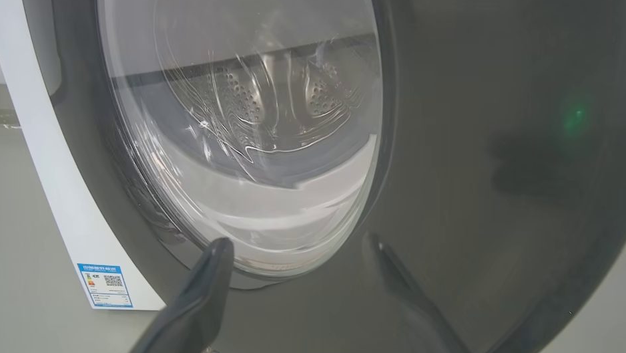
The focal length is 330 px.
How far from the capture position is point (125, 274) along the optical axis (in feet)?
1.684

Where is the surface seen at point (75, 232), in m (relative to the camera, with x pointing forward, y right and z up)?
(0.465, -0.347, -0.083)

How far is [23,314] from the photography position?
1.783 ft

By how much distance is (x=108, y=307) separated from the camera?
551mm

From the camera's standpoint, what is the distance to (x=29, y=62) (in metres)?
0.348

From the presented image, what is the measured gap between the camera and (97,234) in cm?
46.9

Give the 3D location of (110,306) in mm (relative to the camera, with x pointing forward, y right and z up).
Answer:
(549, -350, -225)

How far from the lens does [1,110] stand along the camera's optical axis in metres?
1.060

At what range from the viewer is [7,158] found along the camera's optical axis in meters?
0.949

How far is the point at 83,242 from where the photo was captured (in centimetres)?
47.4

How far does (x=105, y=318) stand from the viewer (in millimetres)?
562
